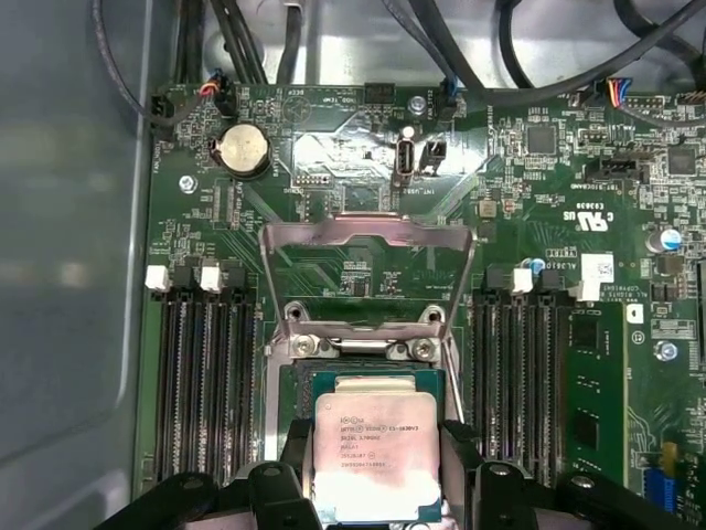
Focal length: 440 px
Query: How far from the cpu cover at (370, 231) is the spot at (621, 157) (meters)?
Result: 0.106
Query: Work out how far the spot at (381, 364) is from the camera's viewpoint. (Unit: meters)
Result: 0.166
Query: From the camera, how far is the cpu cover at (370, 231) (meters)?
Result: 0.180
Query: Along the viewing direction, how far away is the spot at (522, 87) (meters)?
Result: 0.190
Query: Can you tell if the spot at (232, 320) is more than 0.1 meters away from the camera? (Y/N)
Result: Y
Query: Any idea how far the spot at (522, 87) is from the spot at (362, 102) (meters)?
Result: 0.071
